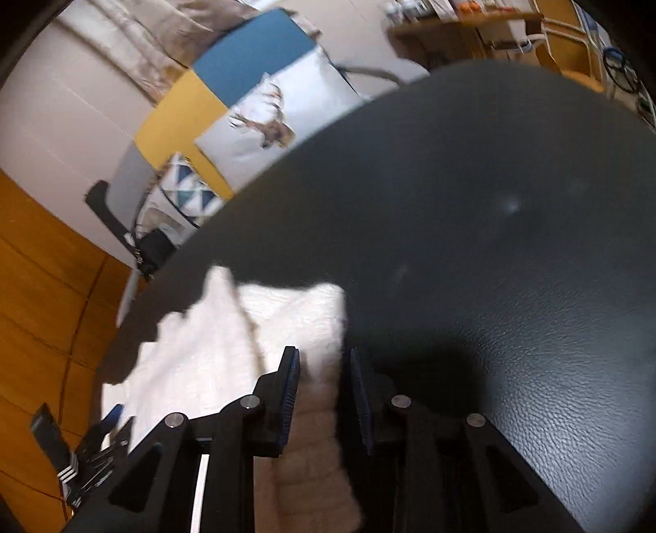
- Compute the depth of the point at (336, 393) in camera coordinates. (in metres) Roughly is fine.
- 0.12 m
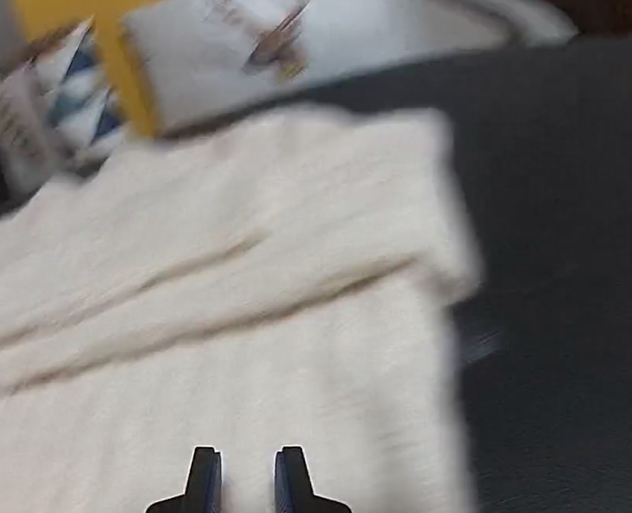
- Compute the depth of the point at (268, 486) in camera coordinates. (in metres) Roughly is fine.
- 0.14 m
